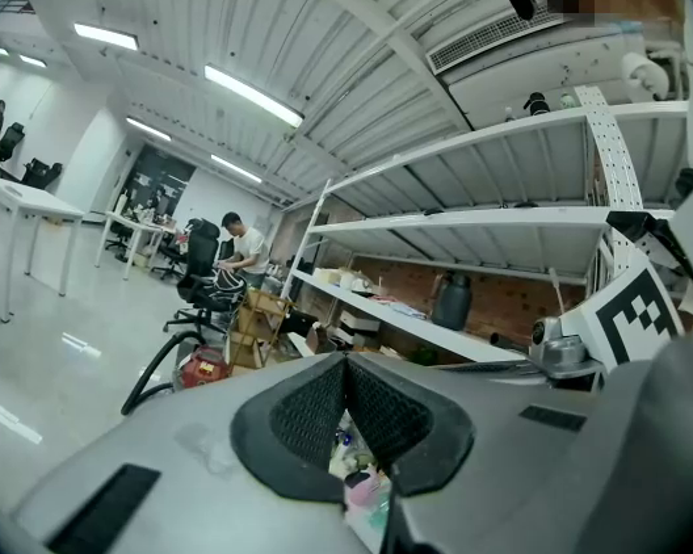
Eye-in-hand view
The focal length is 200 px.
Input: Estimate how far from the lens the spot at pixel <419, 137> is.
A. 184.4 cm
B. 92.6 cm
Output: A. 184.4 cm
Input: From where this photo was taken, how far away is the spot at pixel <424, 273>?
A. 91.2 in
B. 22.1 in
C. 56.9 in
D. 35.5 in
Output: C. 56.9 in
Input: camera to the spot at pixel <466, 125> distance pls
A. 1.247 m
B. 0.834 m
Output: A. 1.247 m
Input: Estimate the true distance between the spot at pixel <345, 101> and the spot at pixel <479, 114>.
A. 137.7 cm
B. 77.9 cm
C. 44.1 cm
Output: A. 137.7 cm
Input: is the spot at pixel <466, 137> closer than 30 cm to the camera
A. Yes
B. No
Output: B. No
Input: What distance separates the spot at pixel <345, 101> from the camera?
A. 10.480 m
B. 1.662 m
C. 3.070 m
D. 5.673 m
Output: B. 1.662 m
